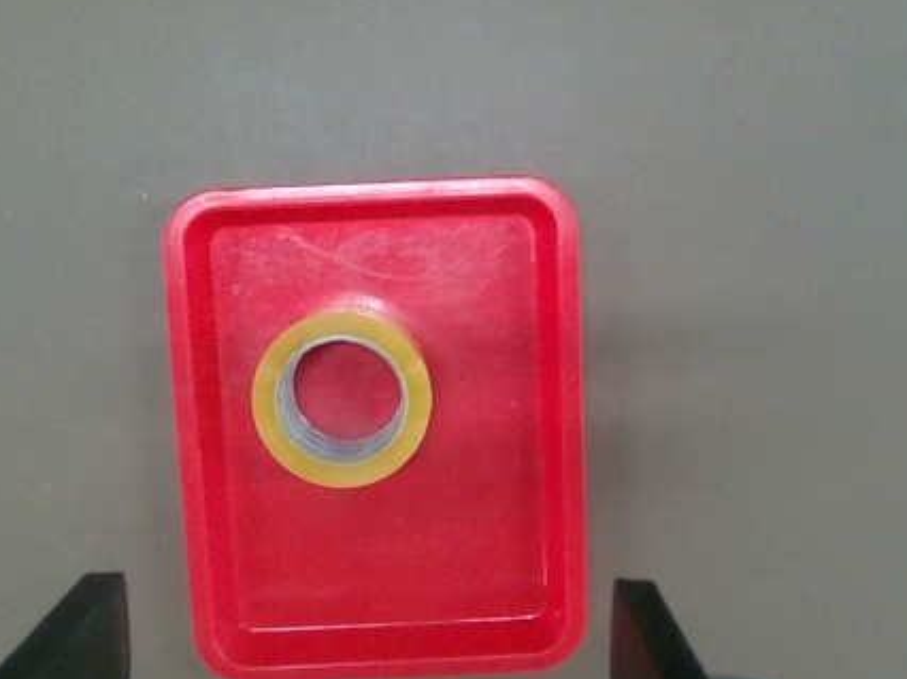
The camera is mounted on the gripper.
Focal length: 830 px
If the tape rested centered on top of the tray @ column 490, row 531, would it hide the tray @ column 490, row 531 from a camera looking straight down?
No
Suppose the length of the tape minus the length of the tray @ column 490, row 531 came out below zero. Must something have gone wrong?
No
